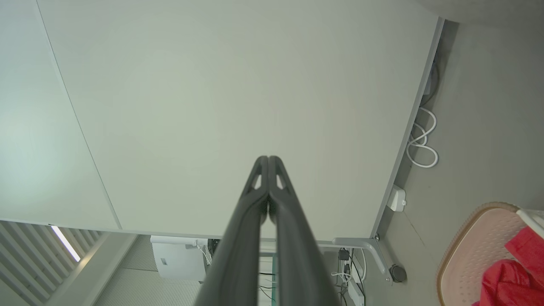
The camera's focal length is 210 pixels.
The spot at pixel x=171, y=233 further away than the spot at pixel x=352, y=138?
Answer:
Yes.
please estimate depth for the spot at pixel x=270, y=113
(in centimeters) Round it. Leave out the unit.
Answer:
68
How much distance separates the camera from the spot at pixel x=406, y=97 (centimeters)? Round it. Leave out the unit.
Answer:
64
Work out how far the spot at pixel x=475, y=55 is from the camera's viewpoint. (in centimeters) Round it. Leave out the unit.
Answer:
51
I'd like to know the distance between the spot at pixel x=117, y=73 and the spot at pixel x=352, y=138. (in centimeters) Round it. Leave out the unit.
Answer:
78
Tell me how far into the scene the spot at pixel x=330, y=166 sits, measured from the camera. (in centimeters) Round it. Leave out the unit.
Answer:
77
